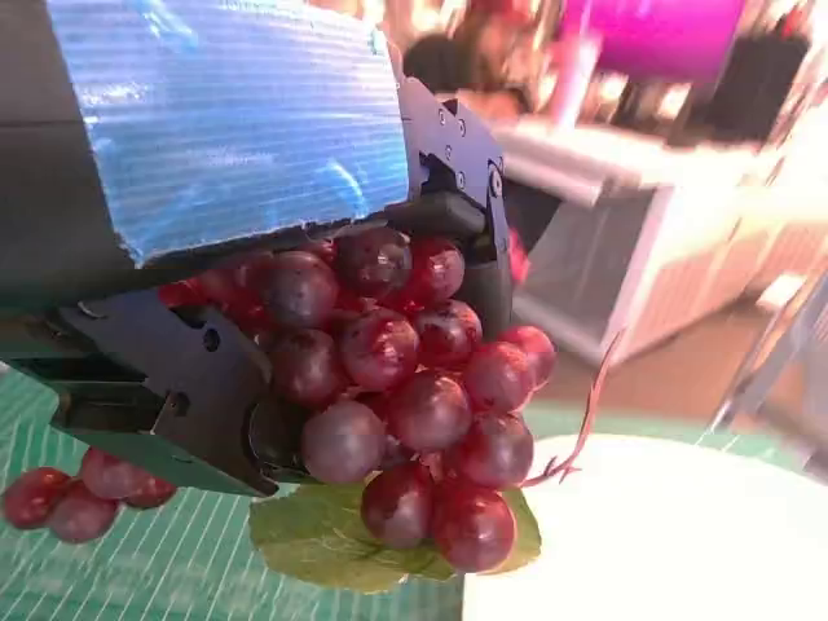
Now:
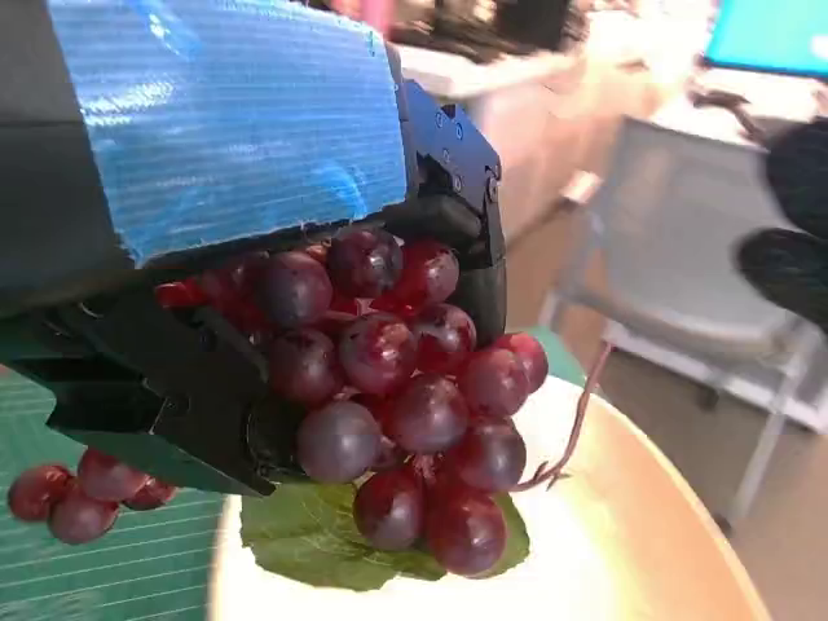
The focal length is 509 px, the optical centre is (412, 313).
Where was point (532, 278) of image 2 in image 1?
[692, 382]
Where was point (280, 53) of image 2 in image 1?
moved
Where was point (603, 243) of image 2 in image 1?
[805, 356]
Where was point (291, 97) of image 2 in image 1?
moved
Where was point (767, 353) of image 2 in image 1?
out of view
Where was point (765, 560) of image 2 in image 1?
out of view
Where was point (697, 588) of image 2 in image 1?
out of view
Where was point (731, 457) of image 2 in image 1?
out of view
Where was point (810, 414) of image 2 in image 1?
out of view
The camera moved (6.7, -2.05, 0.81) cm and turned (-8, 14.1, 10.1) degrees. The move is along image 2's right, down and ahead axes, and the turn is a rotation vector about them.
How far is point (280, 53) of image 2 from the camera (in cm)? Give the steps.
In image 1: it moved, so can't triangulate
Estimated depth: about 6.4 cm
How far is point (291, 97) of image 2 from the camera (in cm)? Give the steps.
In image 1: it moved, so can't triangulate
Estimated depth: about 6.6 cm
